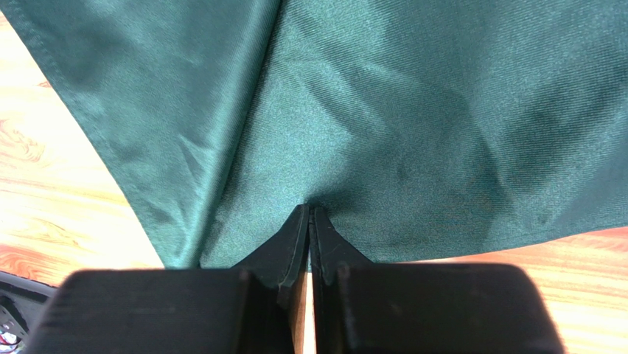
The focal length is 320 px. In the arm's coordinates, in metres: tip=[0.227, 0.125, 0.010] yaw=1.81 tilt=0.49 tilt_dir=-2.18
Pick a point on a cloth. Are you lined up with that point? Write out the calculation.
Cloth: pixel (424, 114)
Where the gripper would land: (308, 212)
Offset right in the image ≈ 0.044 m
Offset up in the image ≈ 0.052 m
Image right, in the arm's axes = (cos(yaw), sin(yaw)) = (cos(1.81), sin(1.81)) = (-0.237, 0.972)
Image up, in the arm's axes = (-sin(yaw), cos(yaw)) = (-0.972, -0.237)
Move = offset right × image right + offset up × image up = 0.044 × (-0.237, 0.972) + 0.052 × (-0.972, -0.237) = (-0.061, 0.030) m
New position = tip + move = (0.227, 0.125) + (-0.061, 0.030) = (0.166, 0.155) m
Distance to move = √((-0.061)² + 0.030²) = 0.068 m
Lined up (within 0.02 m)? 0.068 ≥ 0.02, so no
